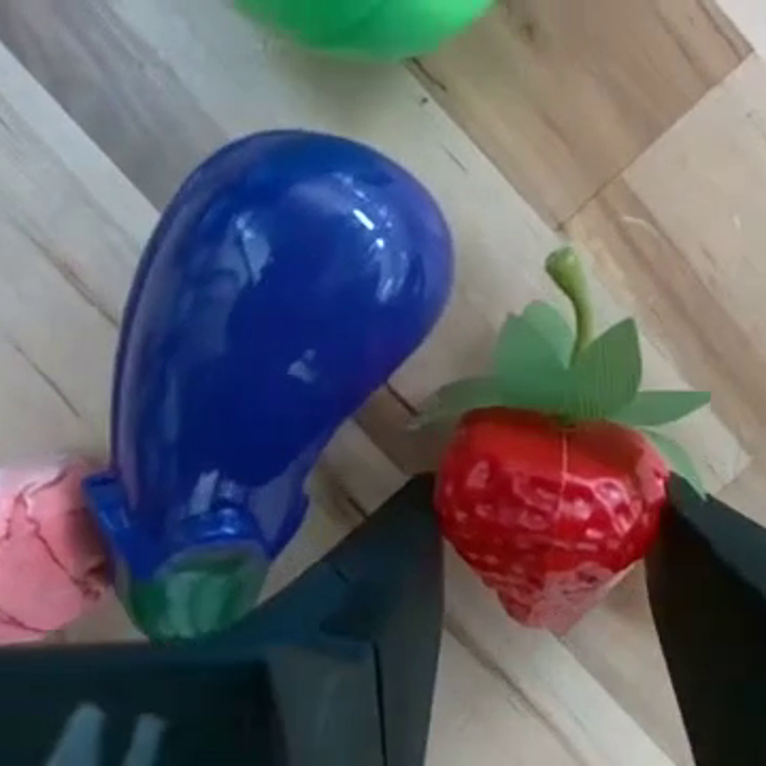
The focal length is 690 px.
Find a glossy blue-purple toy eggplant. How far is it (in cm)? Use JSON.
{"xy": [294, 273], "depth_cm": 8.1}
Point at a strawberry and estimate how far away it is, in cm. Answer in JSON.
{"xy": [554, 469], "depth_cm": 8.9}
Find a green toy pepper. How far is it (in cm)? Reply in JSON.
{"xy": [409, 30], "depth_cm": 8.9}
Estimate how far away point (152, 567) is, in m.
0.087
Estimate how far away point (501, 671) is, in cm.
11.4
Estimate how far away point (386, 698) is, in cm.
6.5
